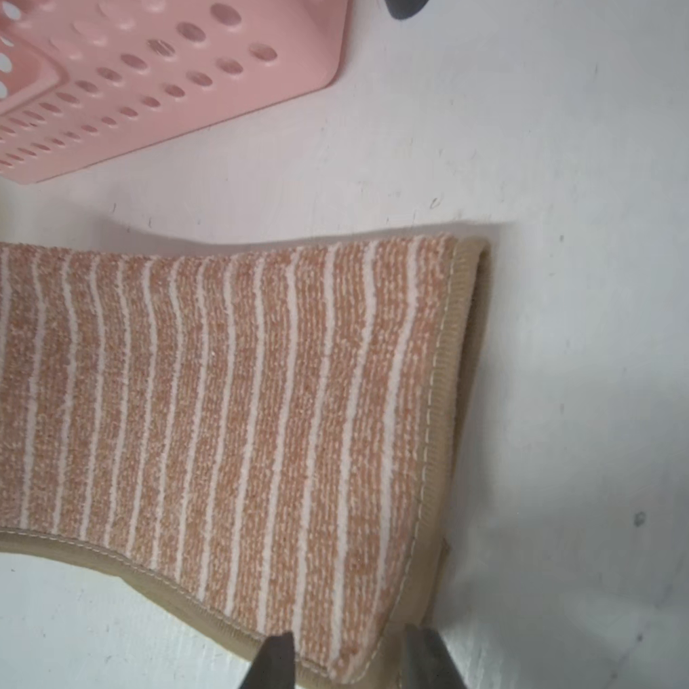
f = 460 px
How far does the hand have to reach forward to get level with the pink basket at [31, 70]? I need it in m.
0.116 metres
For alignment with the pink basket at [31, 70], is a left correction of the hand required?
Yes
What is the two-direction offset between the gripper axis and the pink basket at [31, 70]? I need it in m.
0.090 metres left and 0.107 metres up
